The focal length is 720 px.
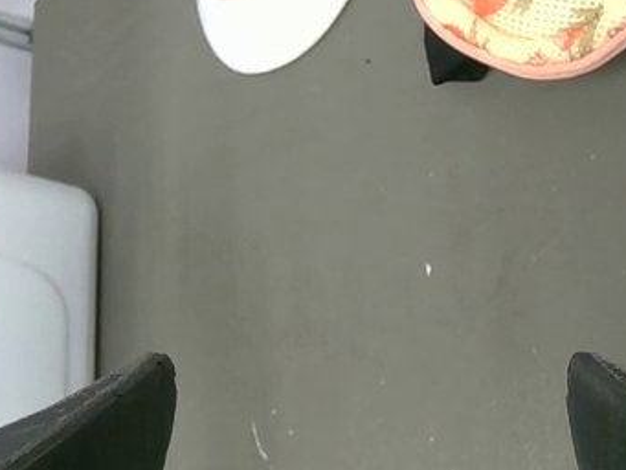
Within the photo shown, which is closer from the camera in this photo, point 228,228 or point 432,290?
point 432,290

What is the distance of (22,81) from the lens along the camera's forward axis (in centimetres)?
95.1

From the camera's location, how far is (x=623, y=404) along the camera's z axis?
0.109 m

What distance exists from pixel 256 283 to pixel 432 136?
17.3cm

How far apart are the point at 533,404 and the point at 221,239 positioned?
0.284 meters

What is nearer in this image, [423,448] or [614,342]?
[614,342]

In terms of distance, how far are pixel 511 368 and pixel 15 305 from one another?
0.429 m

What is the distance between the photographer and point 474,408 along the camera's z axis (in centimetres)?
35.1

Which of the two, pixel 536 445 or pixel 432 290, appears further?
pixel 432 290

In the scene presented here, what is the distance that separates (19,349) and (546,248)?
447 millimetres

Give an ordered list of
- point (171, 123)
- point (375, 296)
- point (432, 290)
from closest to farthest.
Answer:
point (432, 290) < point (375, 296) < point (171, 123)

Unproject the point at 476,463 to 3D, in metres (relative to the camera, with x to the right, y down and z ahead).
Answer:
(0.081, 0.113, 0.346)

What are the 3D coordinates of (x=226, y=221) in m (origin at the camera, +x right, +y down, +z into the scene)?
(-0.062, -0.010, 0.537)

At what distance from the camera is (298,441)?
448mm

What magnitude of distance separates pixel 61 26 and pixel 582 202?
26.65 inches

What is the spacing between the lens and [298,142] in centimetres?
48.4

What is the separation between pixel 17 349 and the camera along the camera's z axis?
600 mm

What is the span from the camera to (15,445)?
9.6 cm

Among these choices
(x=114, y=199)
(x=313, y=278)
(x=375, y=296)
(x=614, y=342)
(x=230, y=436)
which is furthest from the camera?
(x=114, y=199)

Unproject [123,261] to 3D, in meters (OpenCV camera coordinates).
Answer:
(-0.165, 0.024, 0.653)

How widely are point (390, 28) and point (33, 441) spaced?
0.374 m

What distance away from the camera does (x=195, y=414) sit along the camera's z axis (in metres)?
0.540

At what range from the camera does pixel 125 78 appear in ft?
2.266
